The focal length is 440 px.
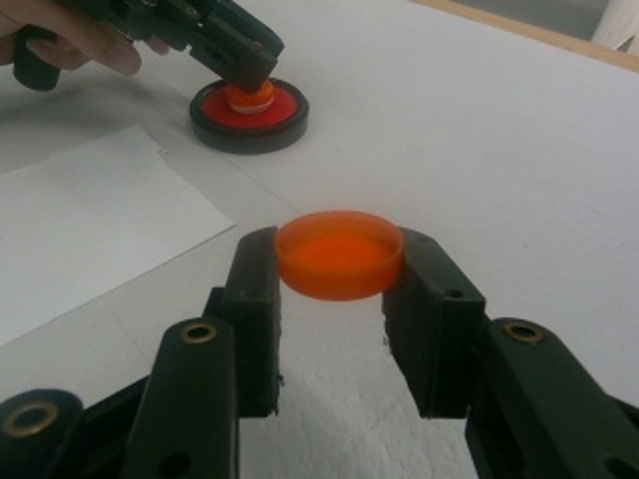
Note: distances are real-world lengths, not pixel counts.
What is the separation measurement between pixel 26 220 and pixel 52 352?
0.251 ft

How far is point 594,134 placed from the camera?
10.57 inches

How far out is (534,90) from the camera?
0.305 metres

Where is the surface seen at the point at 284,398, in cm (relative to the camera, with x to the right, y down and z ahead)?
(-1.1, 5.2, 14.0)

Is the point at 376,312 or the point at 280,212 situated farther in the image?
the point at 280,212

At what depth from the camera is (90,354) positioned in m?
0.146

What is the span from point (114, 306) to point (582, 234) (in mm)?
204

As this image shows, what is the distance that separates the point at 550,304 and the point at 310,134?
5.90 inches

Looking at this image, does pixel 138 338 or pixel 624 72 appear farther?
pixel 624 72

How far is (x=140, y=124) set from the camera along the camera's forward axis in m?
0.249

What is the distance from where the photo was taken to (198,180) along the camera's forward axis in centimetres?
21.6

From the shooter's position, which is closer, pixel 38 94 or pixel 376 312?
pixel 376 312

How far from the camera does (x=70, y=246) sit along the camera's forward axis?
0.589ft

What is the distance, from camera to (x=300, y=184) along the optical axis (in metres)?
0.218

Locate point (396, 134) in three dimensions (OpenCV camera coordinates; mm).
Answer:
(44, -61, 256)

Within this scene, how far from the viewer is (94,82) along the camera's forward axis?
0.282 metres

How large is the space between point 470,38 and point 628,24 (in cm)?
168.2
